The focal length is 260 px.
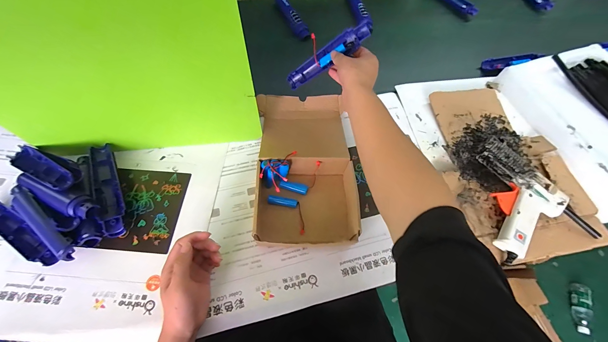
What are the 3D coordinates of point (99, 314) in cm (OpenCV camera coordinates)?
(-30.3, 21.2, 38.0)

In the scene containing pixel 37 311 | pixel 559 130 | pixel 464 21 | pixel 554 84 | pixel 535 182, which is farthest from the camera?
pixel 464 21

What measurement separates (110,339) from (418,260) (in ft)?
1.420

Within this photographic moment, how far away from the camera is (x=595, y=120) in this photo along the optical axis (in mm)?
542

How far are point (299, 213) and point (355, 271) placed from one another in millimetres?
130

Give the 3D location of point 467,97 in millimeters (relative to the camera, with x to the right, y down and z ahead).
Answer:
(363, -163, 569)

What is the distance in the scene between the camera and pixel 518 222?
0.427 meters

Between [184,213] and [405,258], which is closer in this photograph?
[405,258]

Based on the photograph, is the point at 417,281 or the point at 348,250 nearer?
the point at 417,281

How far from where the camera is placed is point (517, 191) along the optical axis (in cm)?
45.1

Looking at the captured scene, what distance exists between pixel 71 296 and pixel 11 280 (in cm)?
10.5

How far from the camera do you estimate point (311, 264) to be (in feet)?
1.360

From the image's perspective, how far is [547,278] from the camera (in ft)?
3.685

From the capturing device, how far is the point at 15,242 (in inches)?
16.58

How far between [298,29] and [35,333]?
773mm

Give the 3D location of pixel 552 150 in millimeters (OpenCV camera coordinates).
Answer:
(494, -40, 511)

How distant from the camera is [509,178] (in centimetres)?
45.9

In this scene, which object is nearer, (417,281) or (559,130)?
(417,281)

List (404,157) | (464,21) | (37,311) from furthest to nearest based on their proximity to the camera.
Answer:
(464,21), (37,311), (404,157)

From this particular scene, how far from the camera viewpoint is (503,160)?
1.515ft

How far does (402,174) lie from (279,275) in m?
0.243

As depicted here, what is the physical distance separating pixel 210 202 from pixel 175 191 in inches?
2.72

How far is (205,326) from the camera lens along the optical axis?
37.6 centimetres
